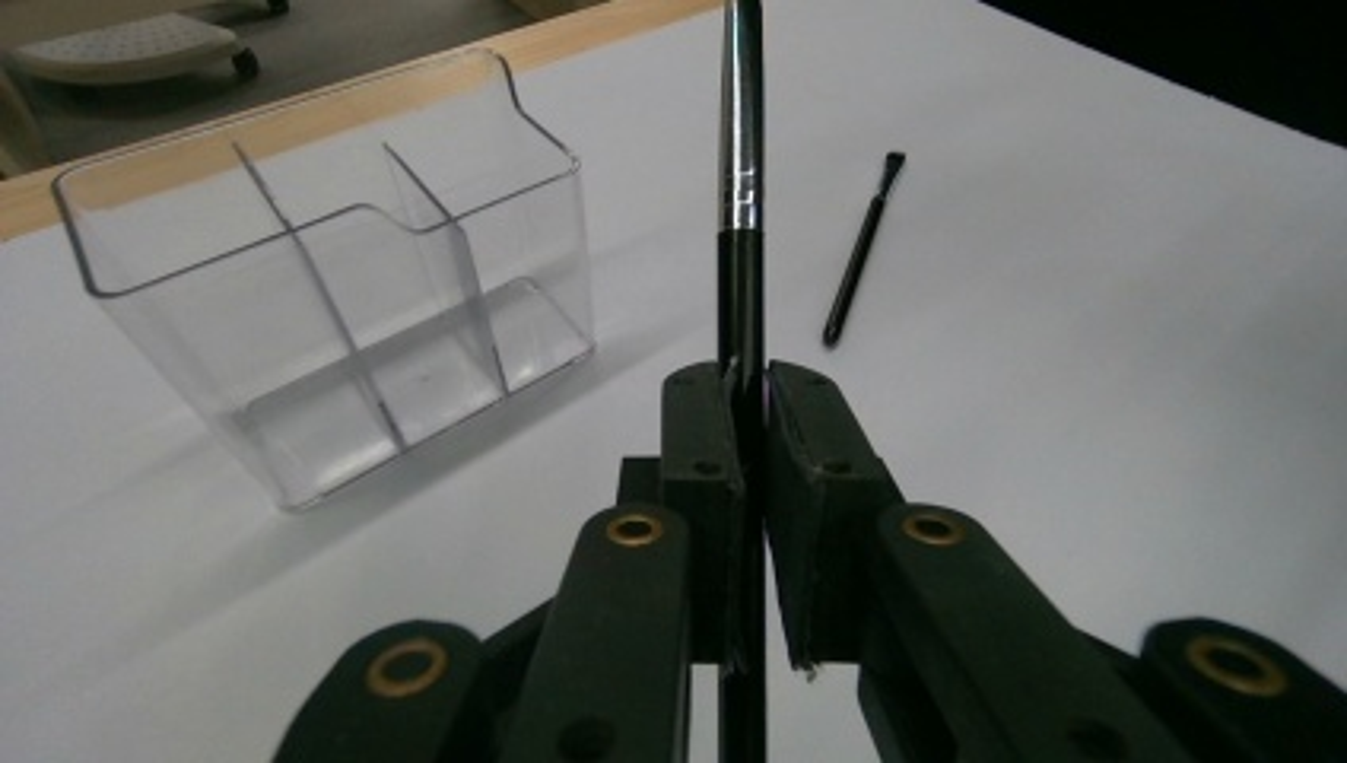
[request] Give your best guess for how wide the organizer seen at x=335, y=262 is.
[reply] Probably around 4.9 inches.
